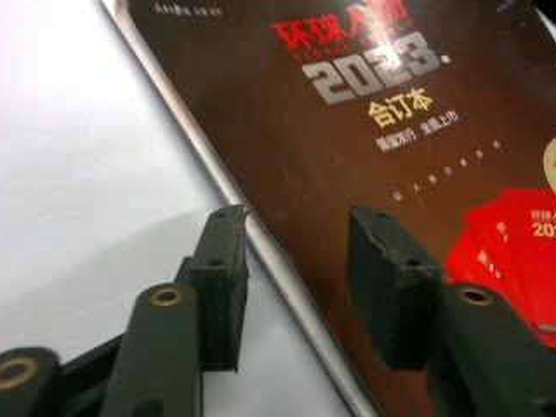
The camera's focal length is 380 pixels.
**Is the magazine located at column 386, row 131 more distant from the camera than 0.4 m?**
nope

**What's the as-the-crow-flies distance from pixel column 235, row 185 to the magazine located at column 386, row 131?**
approximately 0.082 m

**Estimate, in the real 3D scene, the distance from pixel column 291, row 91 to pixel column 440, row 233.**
approximately 0.087 m

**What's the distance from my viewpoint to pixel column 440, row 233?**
approximately 0.158 m

